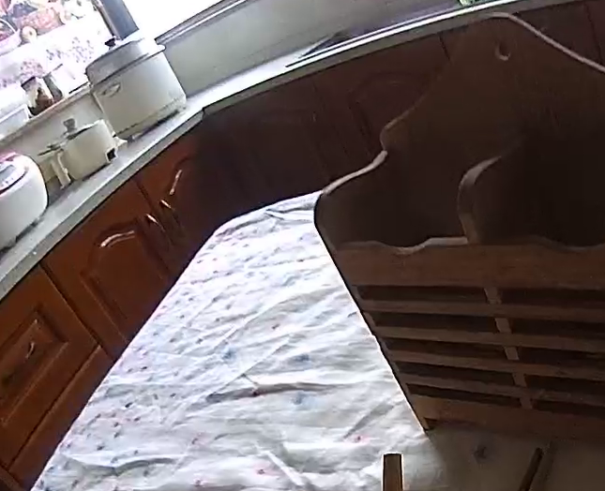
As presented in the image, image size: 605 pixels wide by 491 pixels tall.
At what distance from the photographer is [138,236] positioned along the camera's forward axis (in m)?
1.380

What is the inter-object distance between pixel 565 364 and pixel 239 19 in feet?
6.928

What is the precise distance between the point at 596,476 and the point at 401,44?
128.3cm

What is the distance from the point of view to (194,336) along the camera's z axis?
509mm

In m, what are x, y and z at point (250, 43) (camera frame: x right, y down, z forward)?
(-0.211, -0.776, 2.112)

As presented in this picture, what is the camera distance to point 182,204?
5.027 ft

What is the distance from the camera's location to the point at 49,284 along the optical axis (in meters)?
1.141

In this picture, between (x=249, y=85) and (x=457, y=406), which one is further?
(x=249, y=85)

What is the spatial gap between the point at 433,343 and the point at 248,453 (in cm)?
15.1

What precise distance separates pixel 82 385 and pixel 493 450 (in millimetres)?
1079

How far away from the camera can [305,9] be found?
195.5cm

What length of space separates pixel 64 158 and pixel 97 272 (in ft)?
1.528

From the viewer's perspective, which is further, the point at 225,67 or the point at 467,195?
the point at 225,67

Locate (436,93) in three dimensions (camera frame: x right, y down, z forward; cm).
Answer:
(5.7, -7.0, 25.0)

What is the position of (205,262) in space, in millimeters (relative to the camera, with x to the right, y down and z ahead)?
(-110, 17, 659)

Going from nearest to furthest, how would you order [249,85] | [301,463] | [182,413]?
[301,463] → [182,413] → [249,85]

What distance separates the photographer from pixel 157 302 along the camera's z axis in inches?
54.52

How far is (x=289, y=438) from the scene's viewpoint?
1.088 feet

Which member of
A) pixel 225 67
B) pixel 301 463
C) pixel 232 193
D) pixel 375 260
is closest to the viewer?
pixel 375 260

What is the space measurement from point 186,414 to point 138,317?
0.970 m

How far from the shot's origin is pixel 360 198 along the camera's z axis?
0.849 ft

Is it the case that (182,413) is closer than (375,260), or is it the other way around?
(375,260)

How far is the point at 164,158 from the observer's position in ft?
4.952
